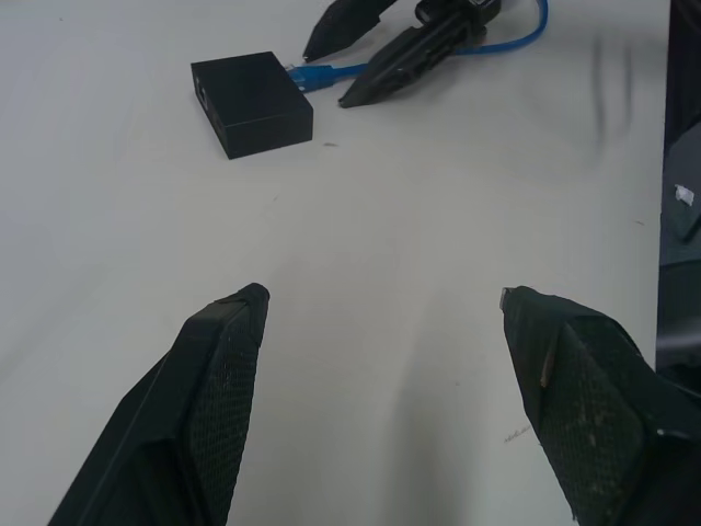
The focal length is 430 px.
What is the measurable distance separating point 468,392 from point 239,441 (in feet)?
0.303

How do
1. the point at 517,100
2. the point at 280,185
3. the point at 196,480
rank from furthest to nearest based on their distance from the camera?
1. the point at 517,100
2. the point at 280,185
3. the point at 196,480

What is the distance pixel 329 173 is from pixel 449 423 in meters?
0.123

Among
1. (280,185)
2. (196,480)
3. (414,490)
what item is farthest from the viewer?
(280,185)

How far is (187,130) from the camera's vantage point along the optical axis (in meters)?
0.213

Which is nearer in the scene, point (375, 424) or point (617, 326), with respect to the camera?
point (617, 326)

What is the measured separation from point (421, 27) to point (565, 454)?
0.225 metres

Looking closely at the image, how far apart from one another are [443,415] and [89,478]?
111 mm

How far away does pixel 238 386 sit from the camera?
0.264 ft

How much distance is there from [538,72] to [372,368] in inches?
9.26

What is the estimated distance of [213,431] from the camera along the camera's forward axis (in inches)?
2.63

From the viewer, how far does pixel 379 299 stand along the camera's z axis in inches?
6.48

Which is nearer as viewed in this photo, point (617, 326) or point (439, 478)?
point (617, 326)

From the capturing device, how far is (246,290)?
0.330 ft

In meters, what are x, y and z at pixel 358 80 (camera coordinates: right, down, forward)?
(0.004, -0.099, 0.232)

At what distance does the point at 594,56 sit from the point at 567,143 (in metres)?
0.110

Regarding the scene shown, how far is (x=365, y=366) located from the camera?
14.8cm

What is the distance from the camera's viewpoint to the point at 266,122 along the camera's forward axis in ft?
0.651

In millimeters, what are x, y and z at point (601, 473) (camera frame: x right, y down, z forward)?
(37, 31, 64)

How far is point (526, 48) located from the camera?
29.3 cm

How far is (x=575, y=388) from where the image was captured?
70 mm

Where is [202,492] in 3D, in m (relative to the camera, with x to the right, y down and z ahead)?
(-0.022, 0.034, 0.063)

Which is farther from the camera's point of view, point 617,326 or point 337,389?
point 337,389
